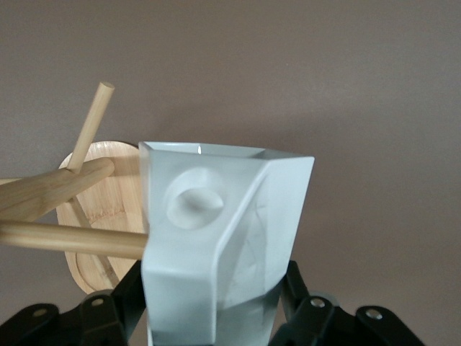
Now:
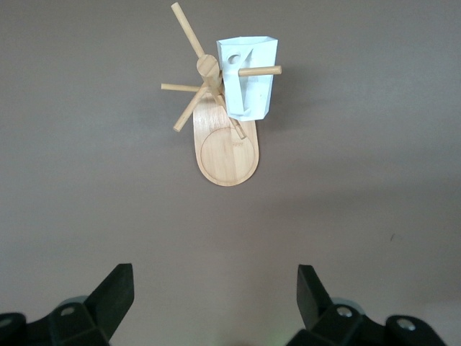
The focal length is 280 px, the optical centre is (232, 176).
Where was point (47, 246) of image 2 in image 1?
out of view
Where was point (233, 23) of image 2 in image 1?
[117, 35]
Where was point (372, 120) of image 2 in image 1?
[337, 182]
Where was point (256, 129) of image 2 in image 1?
hidden
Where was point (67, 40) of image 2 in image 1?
out of view
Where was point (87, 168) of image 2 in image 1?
out of view
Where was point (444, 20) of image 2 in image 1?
[419, 45]
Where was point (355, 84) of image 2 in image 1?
[313, 132]
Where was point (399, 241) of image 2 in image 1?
hidden
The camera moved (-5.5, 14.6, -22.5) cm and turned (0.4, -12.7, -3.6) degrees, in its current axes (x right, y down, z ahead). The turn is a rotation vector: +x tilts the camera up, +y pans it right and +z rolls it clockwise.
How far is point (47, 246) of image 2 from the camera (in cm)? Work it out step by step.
In image 1: out of view, so can't triangulate
Depth by eye ≈ 65.9 cm
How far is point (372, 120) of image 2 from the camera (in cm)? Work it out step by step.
In image 1: (337, 182)
Lens distortion: small
With the camera's turn undone = (337, 182) rotated by (-0.4, 12.7, 3.6) degrees = (415, 194)
Disparity in y = 194 − 120 = 74 px
Pixels from centre = 194 − 176 = 18 px
Depth = (focal length × move down − pixels from centre × move ahead) / disparity = (280 × 14.6 − 18 × (-22.5)) / 74 = (4088 − (-405)) / 74 = 4493 / 74 = 60.7 cm
